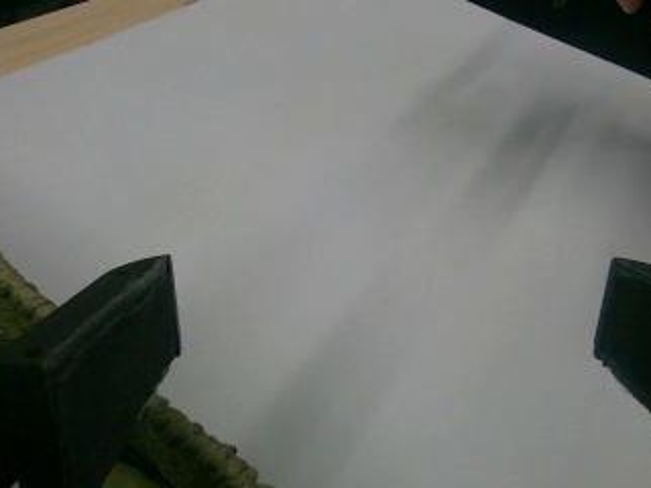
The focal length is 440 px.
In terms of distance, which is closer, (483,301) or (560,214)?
(483,301)

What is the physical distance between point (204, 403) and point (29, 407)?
17.2 centimetres

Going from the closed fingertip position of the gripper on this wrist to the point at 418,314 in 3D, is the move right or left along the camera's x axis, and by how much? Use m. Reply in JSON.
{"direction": "right", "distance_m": 0.040}

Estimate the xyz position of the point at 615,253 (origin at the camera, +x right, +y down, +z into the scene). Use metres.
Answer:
(0.216, 0.007, 0.316)

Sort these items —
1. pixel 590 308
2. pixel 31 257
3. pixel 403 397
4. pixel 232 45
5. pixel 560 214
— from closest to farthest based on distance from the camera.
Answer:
pixel 403 397, pixel 31 257, pixel 590 308, pixel 560 214, pixel 232 45

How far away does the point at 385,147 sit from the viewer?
352 mm

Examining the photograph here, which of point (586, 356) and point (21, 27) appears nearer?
point (586, 356)

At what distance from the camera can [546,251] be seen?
1.008 feet

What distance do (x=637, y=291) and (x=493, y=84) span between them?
412 millimetres

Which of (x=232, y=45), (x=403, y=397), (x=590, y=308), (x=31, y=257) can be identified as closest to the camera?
(x=403, y=397)

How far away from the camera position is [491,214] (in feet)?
1.058

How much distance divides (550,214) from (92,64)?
0.386 metres

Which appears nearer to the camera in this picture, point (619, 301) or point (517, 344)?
point (619, 301)

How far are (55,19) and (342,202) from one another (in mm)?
356

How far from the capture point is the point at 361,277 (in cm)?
27.4

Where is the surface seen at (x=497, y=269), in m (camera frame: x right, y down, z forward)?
(0.116, 0.017, 0.291)

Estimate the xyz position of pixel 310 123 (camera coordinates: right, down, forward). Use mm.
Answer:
(-12, -98, 359)

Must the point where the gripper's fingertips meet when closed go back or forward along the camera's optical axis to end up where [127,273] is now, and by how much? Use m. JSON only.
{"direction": "back", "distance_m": 0.031}

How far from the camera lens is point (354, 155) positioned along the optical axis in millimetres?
341

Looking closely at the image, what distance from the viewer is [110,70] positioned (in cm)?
36.7

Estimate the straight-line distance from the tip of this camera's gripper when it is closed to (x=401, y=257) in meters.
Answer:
0.178

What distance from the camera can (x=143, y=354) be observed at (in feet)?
0.256

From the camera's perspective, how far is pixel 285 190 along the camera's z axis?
311mm

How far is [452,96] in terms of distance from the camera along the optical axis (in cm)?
41.1

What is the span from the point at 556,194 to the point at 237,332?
0.271 m

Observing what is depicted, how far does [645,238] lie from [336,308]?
0.256 meters

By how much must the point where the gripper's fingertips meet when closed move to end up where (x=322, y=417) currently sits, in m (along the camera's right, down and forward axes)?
(-0.017, 0.079, 0.107)
